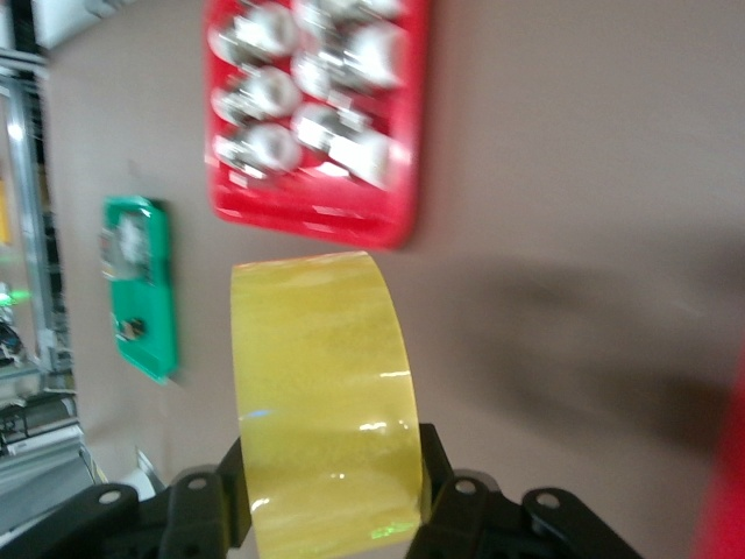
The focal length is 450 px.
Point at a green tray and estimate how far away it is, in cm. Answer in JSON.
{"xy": [157, 337], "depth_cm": 80.1}
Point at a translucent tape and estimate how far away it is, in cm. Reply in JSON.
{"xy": [324, 383], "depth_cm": 11.7}
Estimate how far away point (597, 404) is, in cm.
29.7
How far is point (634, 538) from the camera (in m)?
0.291
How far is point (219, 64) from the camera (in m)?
0.516
